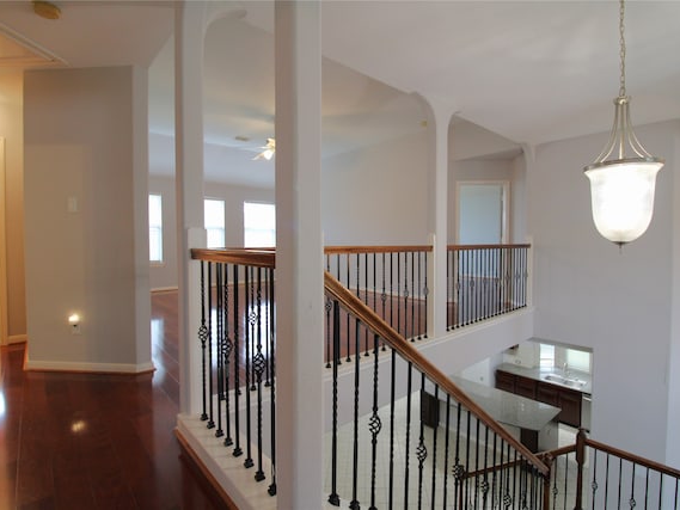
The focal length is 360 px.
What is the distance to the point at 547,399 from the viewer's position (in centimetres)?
805

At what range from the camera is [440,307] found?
12.6 ft

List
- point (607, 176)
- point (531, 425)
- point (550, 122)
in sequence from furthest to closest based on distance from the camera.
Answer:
point (531, 425) → point (550, 122) → point (607, 176)

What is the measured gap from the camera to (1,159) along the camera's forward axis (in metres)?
3.75

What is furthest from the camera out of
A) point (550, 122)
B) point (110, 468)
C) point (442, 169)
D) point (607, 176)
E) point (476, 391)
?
point (476, 391)

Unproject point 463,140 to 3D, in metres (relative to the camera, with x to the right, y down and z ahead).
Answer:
(2.14, -1.99, 6.20)

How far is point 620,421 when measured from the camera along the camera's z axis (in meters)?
4.68

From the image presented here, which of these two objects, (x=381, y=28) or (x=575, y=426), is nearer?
(x=381, y=28)

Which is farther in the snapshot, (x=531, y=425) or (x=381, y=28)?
(x=531, y=425)

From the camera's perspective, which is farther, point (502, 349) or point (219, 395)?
point (502, 349)

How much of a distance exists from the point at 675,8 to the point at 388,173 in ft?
15.2

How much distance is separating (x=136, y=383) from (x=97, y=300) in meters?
0.81

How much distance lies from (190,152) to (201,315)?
3.04 feet

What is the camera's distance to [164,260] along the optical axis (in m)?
7.40

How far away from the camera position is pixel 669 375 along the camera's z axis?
4.27 metres

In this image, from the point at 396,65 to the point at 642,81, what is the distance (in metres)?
2.45

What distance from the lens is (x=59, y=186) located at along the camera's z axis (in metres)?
2.99

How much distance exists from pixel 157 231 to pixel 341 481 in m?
5.75

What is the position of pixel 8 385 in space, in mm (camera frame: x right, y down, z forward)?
(-2518, 991, 2725)

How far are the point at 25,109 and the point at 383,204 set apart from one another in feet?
17.3

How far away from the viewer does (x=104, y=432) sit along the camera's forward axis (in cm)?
206

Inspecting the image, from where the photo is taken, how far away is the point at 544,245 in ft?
17.8

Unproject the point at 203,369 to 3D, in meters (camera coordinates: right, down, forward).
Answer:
(-0.73, 0.62, 1.93)
